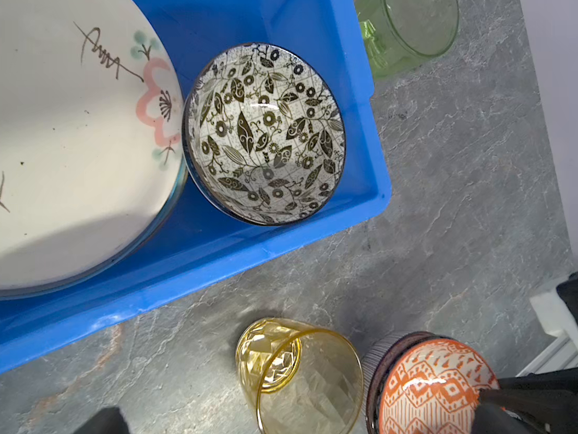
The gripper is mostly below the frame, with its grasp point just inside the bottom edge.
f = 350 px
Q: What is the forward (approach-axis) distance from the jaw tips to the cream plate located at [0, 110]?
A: 6.4 in ahead.
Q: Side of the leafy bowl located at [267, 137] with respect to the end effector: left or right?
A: Confirmed: left.
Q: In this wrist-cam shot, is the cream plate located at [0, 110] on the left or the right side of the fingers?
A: Going by the photo, left.
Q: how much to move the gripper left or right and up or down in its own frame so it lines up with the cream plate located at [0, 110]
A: Go 6.9 in left and 2.0 in up.
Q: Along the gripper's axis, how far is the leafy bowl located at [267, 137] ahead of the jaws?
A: Still 9.2 in.
